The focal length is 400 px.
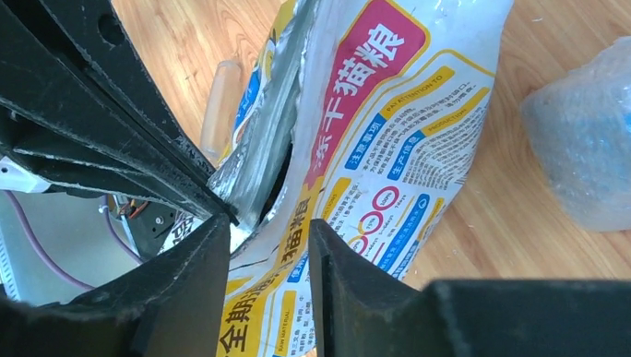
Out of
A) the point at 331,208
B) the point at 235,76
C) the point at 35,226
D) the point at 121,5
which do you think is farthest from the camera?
the point at 35,226

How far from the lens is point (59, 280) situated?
2.103ft

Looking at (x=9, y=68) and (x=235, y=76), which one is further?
(x=235, y=76)

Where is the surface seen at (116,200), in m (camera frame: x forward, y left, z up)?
(0.564, 0.295, -0.033)

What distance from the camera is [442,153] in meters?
0.25

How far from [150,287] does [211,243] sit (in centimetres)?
3.8

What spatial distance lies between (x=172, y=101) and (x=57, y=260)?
0.37m

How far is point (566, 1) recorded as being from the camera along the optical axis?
0.33 m

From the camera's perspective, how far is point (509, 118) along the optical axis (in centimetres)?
34.8

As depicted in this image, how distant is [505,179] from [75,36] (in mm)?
337

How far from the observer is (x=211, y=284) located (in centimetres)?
11.7

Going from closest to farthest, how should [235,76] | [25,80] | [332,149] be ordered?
[25,80]
[332,149]
[235,76]

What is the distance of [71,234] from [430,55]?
654mm

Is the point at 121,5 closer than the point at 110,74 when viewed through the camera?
No

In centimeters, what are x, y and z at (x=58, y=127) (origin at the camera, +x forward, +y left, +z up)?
(10.2, 7.0, 1.4)

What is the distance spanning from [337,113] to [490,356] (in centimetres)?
15.2

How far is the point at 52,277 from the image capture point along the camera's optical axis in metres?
0.65

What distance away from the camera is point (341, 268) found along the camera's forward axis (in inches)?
3.62

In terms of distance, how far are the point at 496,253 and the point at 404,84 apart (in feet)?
0.73

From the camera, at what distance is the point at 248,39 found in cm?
47.2

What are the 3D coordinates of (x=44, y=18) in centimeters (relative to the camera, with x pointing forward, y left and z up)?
(9.5, 6.9, 4.1)

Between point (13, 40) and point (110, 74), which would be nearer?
point (13, 40)

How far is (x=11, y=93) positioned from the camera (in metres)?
0.09
